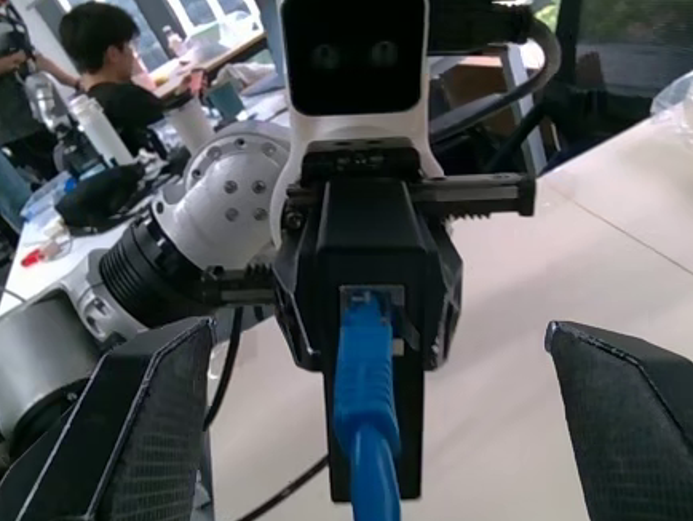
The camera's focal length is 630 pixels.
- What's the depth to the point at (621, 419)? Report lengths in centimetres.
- Its depth is about 7.8 centimetres.
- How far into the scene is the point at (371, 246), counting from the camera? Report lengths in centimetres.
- About 14.7 centimetres from the camera.
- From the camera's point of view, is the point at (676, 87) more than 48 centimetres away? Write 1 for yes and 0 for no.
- 1
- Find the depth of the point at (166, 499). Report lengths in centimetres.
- The depth is 7.2 centimetres.
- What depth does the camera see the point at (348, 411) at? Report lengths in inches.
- Somewhere near 3.5 inches.
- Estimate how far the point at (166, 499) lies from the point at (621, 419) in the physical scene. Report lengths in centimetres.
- Approximately 5.7 centimetres.
